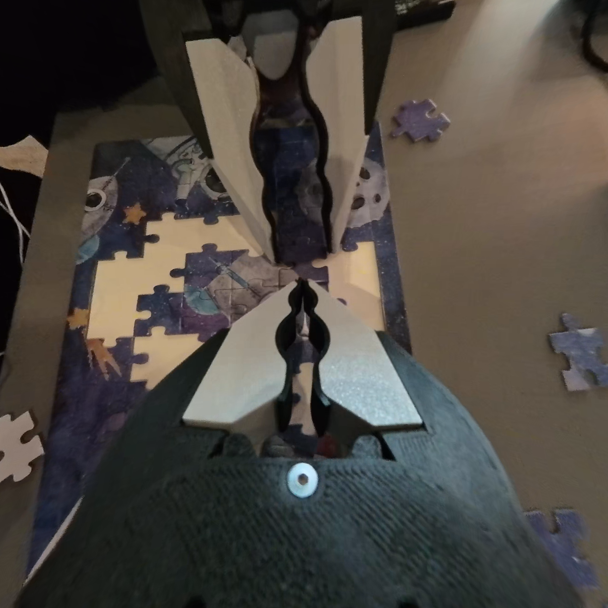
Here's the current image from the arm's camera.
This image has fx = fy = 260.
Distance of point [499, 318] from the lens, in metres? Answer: Maybe 0.151 m.
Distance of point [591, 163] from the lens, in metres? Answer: Maybe 0.171 m.
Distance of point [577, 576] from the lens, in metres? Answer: Maybe 0.121 m.
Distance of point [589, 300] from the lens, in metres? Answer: Maybe 0.150 m.
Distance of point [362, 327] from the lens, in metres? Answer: Maybe 0.096 m.
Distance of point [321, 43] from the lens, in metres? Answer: Maybe 0.104 m.
